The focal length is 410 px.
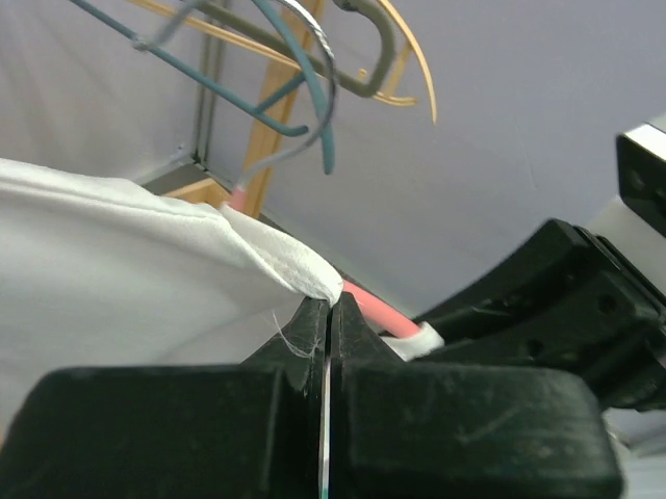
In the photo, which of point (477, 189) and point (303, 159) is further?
point (303, 159)

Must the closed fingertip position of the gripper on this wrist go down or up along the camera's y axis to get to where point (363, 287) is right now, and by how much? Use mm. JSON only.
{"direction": "down", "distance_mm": 54}

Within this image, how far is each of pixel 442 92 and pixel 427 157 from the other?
0.102 meters

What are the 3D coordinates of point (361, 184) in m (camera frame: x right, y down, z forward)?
(0.051, -0.120, 0.733)

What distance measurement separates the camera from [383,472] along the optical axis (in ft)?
0.100

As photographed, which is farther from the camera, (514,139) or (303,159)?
(303,159)

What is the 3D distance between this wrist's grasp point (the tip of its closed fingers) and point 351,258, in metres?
0.688

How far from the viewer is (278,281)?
137mm

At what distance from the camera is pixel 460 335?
199 mm

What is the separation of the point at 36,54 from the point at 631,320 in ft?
2.155

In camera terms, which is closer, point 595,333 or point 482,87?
point 595,333

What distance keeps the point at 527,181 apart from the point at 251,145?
405 mm

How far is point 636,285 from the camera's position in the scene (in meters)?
0.164

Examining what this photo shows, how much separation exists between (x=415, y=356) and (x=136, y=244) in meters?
0.126

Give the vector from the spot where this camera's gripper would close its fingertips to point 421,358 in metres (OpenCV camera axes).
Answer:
(0.043, 0.032, 0.037)

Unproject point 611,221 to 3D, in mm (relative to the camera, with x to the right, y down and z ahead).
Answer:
(130, -14, 189)

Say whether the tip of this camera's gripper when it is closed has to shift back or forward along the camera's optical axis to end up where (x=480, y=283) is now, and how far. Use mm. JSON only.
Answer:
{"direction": "forward", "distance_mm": 53}

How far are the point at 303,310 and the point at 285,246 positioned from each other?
1.05 inches

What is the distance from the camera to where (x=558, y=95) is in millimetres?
515

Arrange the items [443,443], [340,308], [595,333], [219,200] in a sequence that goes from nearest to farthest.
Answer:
[443,443] → [340,308] → [595,333] → [219,200]

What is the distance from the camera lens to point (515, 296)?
193 millimetres

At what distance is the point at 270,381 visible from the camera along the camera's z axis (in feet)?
0.118

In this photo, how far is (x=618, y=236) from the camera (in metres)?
0.185

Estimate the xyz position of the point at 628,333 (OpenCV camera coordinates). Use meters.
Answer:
(0.116, 0.032, 0.158)

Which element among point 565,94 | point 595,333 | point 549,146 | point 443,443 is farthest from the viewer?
point 549,146

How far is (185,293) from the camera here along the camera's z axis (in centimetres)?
15.9

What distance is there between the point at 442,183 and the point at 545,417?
654 mm
